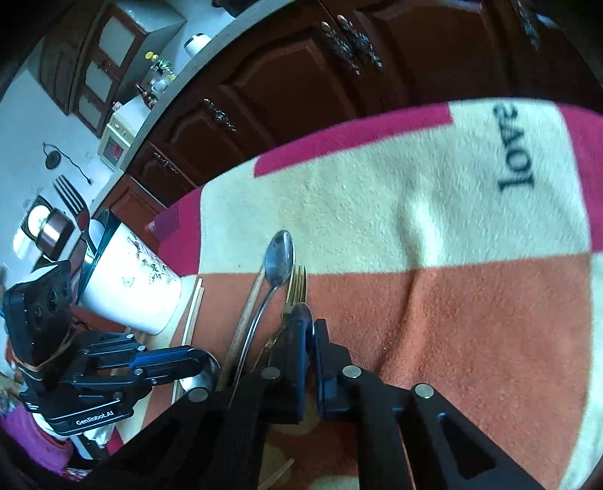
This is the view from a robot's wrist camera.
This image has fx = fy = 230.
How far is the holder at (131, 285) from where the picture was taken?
approx. 0.200 m
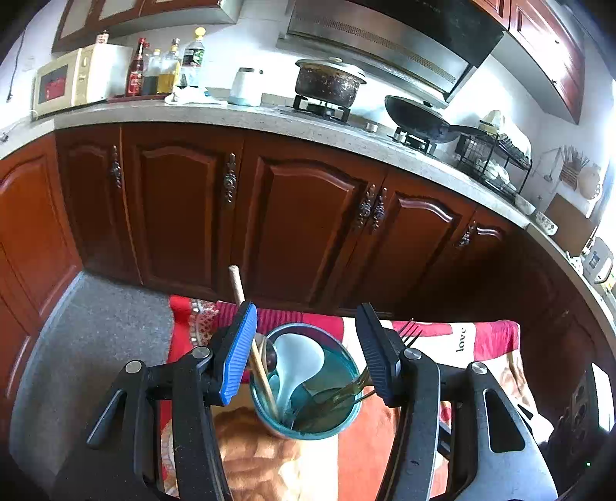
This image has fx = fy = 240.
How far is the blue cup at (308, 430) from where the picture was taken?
approx. 0.185 m
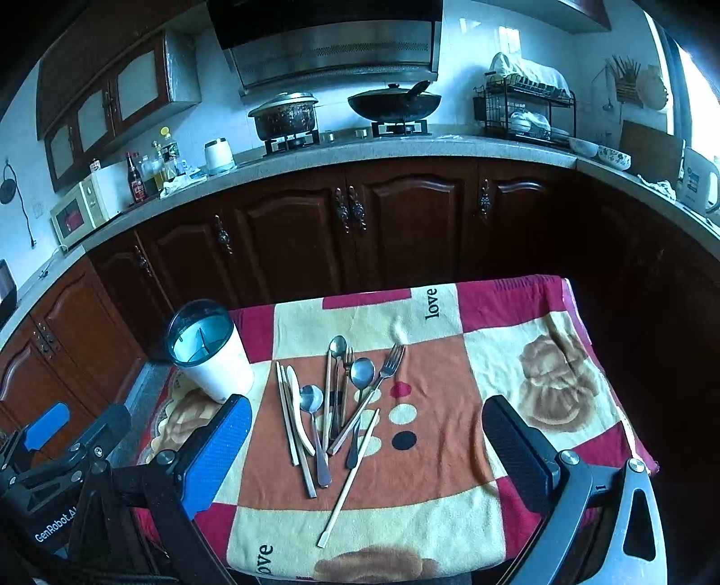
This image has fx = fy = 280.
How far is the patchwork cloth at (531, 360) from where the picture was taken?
approx. 0.406 m
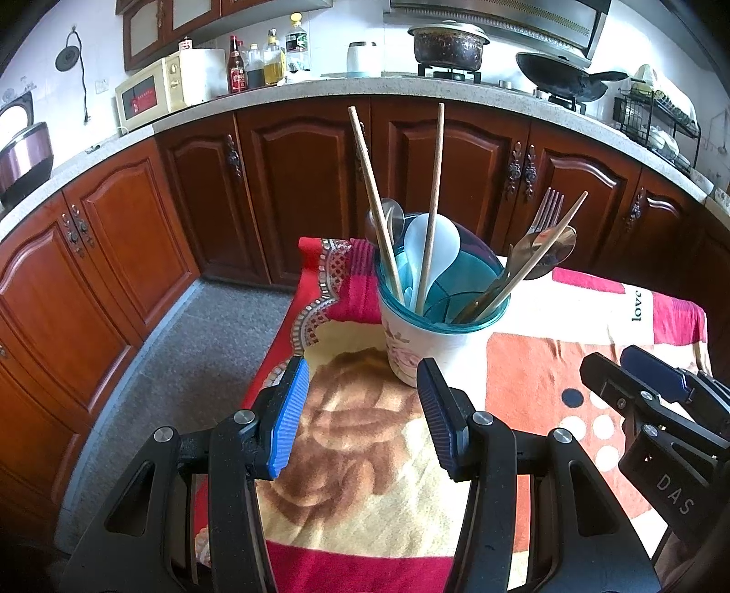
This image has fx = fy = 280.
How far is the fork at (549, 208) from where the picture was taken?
approx. 0.188 m
